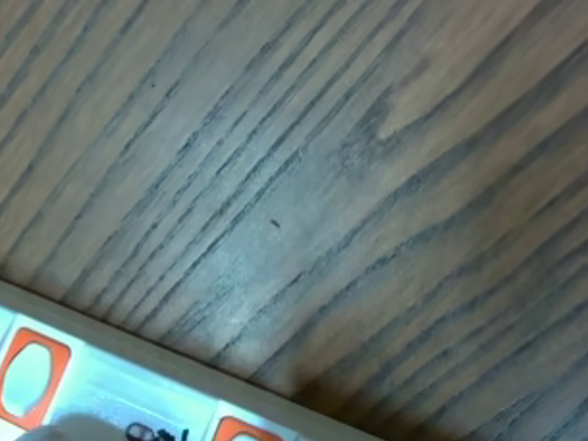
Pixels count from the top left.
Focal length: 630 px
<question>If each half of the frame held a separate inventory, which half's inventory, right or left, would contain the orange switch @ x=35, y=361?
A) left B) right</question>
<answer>A)</answer>
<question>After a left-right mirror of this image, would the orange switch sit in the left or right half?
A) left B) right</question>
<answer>B)</answer>
